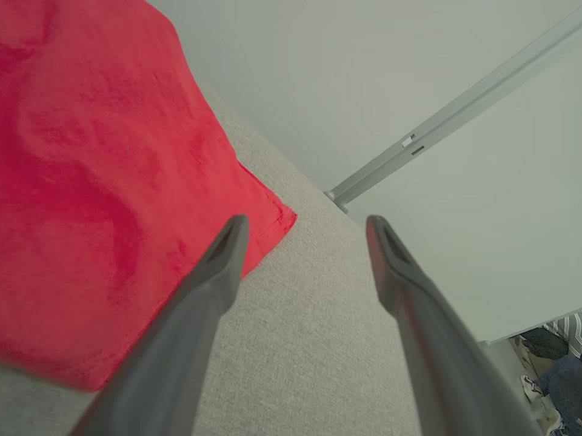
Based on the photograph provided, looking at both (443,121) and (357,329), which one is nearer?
(357,329)

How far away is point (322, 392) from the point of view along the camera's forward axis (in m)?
0.228

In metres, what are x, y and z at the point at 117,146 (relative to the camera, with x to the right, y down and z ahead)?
(-0.110, -0.046, 0.187)

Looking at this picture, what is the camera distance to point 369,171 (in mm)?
782

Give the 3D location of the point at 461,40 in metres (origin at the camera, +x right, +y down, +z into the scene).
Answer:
(0.344, -0.360, 0.567)

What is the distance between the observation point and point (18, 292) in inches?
4.58

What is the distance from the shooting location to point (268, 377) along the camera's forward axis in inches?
7.96

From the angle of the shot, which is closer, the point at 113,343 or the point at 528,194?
the point at 113,343

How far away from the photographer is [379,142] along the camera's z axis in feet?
2.373

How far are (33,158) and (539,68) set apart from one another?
841 millimetres

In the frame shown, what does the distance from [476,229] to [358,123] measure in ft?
1.627

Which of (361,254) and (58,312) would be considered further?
(361,254)

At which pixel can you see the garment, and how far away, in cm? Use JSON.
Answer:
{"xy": [42, 169], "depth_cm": 15.2}

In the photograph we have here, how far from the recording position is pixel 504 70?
596mm

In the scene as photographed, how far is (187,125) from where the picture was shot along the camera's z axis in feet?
0.814

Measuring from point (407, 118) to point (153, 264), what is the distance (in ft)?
2.215

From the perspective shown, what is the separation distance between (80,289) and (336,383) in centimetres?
19.9

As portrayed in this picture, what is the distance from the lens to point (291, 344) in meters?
0.231
